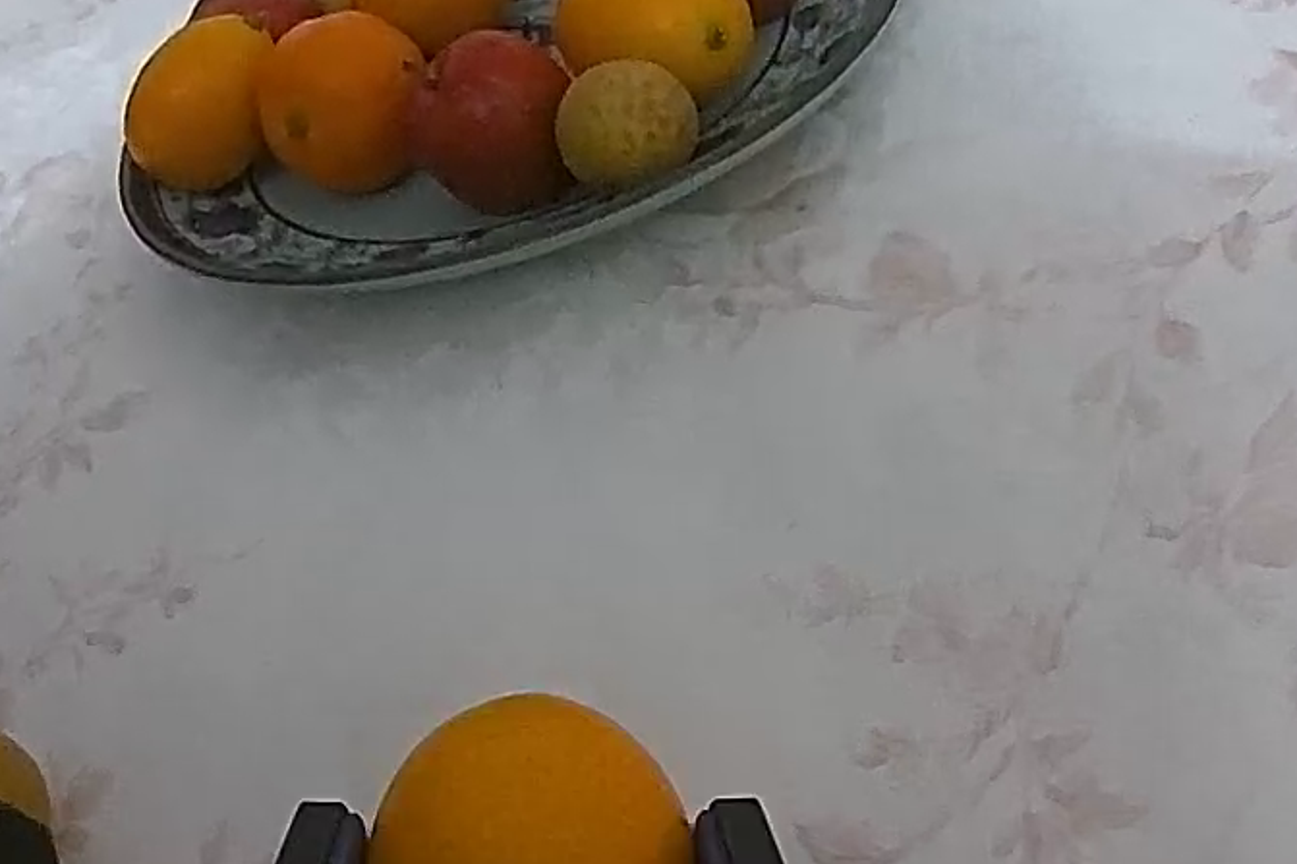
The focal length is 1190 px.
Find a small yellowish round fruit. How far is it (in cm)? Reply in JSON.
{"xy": [625, 124], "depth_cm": 18.3}
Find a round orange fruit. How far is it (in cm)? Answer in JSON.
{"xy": [646, 2], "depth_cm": 19.1}
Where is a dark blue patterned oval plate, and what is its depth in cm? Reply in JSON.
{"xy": [269, 229], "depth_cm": 23.1}
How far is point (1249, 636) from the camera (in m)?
0.126
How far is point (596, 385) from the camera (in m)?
0.186
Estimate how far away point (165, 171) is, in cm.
23.2
